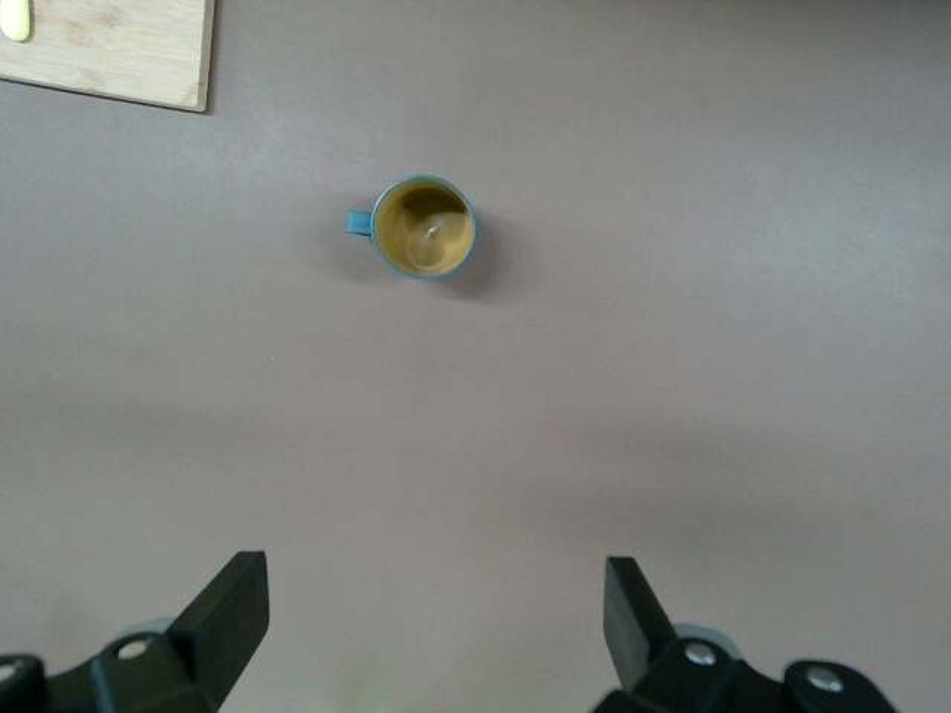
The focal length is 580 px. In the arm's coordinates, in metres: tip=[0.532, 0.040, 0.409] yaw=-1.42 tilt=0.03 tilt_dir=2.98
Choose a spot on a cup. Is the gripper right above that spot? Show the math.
Cup: pixel (421, 223)
Going straight down, the gripper lands at: (468, 357)
Gap right in the picture ≈ -0.044 m
Gap up in the picture ≈ 0.130 m
Picture right, in the arm's axes = (cos(yaw), sin(yaw)) = (cos(-1.42), sin(-1.42)) = (0.150, -0.989)
Picture up, in the arm's axes = (-sin(yaw), cos(yaw)) = (0.989, 0.150)
Move = gap right · picture right + gap up · picture up = -0.044 · (0.150, -0.989) + 0.130 · (0.989, 0.150) = (0.122, 0.063) m
Goal = tip + move = (0.532, 0.040) + (0.122, 0.063) = (0.654, 0.103) m
Length of the move = √(0.122² + 0.063²) = 0.137 m
Lined up (within 0.02 m)? 0.137 ≥ 0.02, so no
